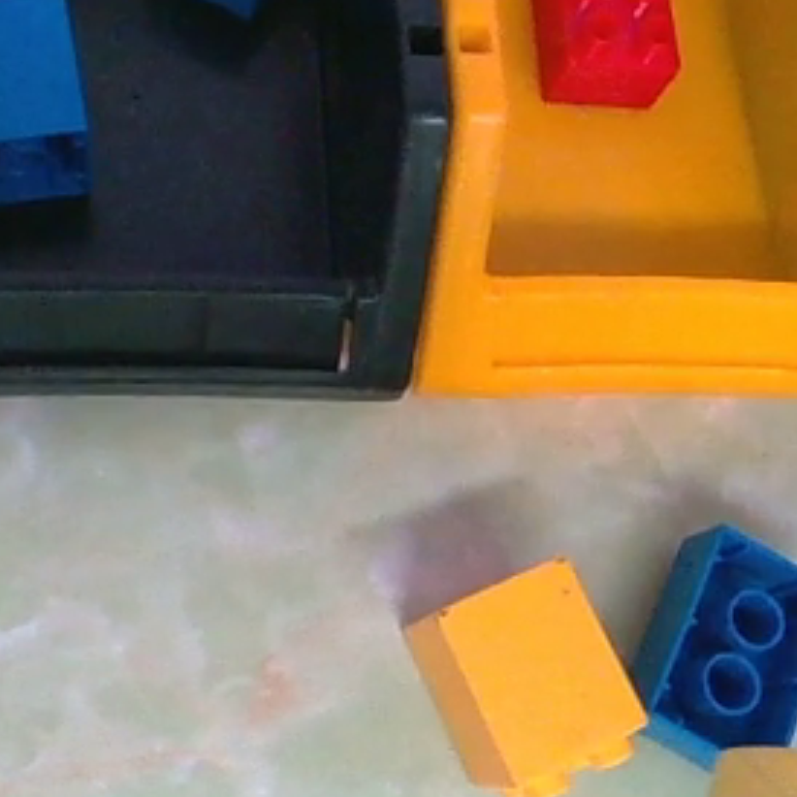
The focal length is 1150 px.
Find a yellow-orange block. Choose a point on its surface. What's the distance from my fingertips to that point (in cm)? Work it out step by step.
Where the fingertips would meet: at (286, 731), depth ~ 9.5 cm
Yellow-orange block: at (527, 682), depth ~ 23.3 cm
Ahead = object depth - fingertip depth = 23.3 - 9.5 = 13.8 cm
Right of the fingertips ~ 5.1 cm
Down from the fingertips ~ 3.3 cm
Total distance = sqrt(ahead**2 + right**2 + down**2) = sqrt(13.8**2 + 5.1**2 + 3.3**2) = 15.1 cm
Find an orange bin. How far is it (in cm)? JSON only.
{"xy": [769, 231], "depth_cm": 30.8}
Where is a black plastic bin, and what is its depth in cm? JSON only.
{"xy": [245, 251], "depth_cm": 28.8}
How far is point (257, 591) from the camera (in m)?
0.264
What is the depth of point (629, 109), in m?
0.316
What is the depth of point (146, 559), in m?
0.263
